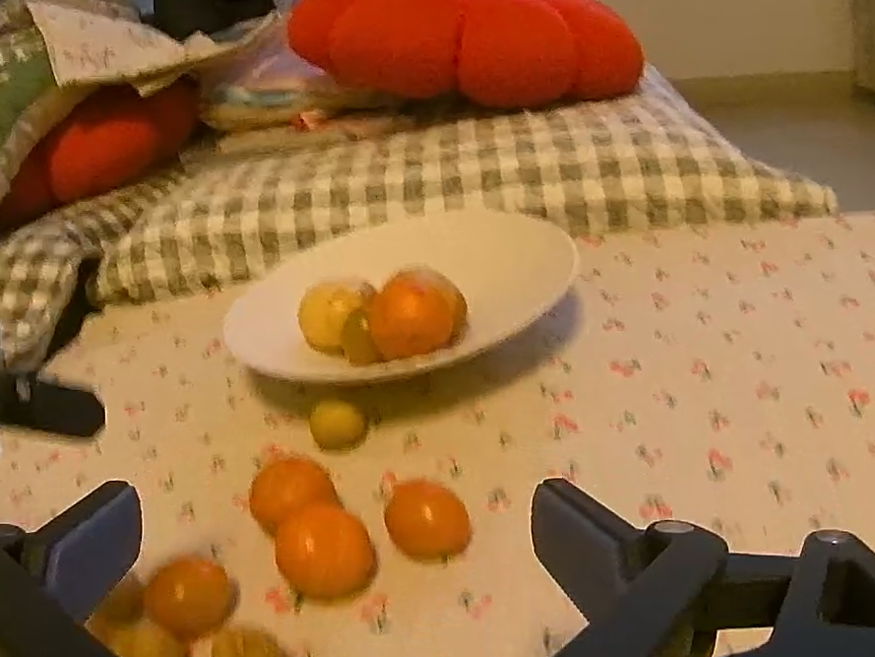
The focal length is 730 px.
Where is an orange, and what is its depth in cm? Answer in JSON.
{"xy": [322, 547], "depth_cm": 26.9}
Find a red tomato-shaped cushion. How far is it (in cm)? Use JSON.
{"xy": [491, 35], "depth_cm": 60.5}
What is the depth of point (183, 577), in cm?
27.2
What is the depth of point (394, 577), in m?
0.279
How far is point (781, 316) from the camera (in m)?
0.371
